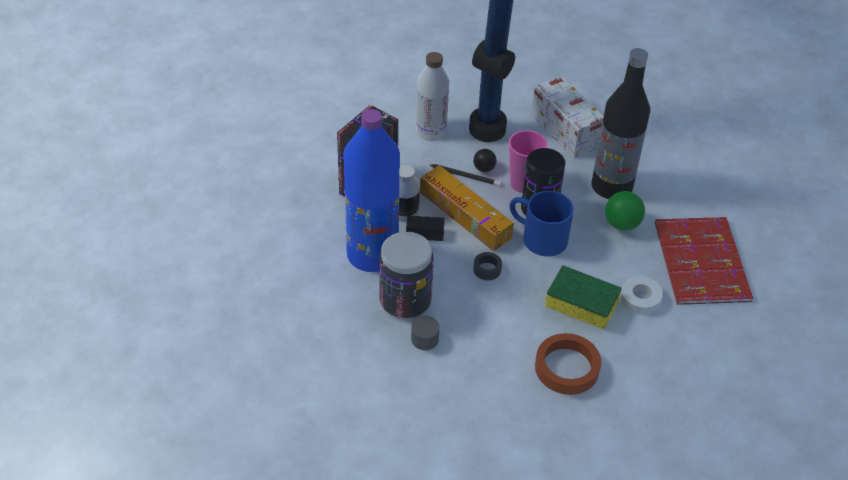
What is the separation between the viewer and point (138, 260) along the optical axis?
1995mm

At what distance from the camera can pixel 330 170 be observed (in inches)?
84.77

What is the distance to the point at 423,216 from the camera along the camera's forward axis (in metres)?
2.041

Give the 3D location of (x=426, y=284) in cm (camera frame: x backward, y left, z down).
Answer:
(-188.1, -0.4, 7.1)

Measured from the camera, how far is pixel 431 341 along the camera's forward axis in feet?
6.137

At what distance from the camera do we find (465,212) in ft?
6.676

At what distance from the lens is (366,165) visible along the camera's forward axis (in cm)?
181.6

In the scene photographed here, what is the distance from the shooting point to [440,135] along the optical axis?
86.97 inches

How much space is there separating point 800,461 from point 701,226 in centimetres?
47.4

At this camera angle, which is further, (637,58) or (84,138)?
(84,138)

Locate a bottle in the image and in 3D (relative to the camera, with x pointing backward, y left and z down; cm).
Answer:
(623,131), at (-200.1, -33.7, -18.3)

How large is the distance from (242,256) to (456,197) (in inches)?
15.01

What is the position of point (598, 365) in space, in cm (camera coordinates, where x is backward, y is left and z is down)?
(-184.3, -27.1, 19.5)

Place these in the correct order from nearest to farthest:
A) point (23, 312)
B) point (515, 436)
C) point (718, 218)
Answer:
point (515, 436)
point (23, 312)
point (718, 218)

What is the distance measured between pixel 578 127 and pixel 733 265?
37.2 cm

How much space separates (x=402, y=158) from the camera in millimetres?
2179

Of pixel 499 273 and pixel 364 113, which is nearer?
pixel 364 113

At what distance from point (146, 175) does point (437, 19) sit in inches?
27.98
